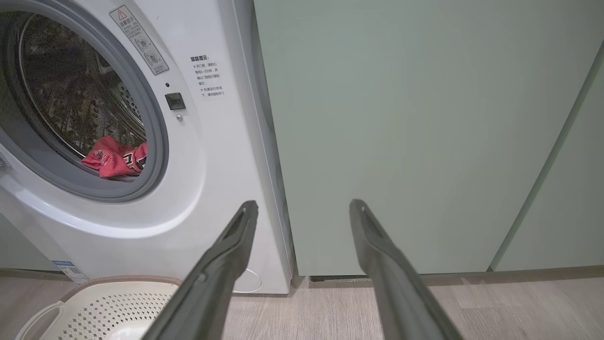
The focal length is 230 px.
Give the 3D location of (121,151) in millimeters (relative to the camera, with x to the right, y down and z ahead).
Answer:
(-415, -88, 514)

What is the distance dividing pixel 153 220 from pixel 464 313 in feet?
2.395

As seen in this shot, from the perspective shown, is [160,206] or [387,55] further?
[160,206]

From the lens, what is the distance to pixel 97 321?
0.531m

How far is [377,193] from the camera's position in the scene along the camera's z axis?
0.403 m

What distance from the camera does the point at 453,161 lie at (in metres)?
0.361

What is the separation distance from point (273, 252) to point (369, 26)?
41.7cm

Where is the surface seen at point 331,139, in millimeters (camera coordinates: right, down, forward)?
(43, -77, 349)

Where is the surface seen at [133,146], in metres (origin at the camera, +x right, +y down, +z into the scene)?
(-0.393, -0.101, 0.522)

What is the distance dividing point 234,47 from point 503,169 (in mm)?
440

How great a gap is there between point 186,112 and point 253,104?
107 mm

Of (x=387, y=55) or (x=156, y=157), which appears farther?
(x=156, y=157)

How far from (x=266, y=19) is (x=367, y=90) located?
0.151 meters

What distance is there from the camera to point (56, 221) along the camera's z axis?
47.6 cm

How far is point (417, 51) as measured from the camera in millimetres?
277

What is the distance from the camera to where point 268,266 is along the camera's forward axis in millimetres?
518

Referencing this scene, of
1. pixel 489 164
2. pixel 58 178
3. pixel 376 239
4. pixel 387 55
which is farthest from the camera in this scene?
pixel 58 178

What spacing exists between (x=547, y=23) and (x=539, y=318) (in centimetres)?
60.3

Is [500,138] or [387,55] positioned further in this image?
[500,138]

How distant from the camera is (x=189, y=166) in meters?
0.395

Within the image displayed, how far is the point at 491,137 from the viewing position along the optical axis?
33.6 centimetres

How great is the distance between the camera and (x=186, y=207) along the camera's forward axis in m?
0.441

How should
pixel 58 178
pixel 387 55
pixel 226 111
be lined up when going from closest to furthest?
pixel 387 55, pixel 226 111, pixel 58 178
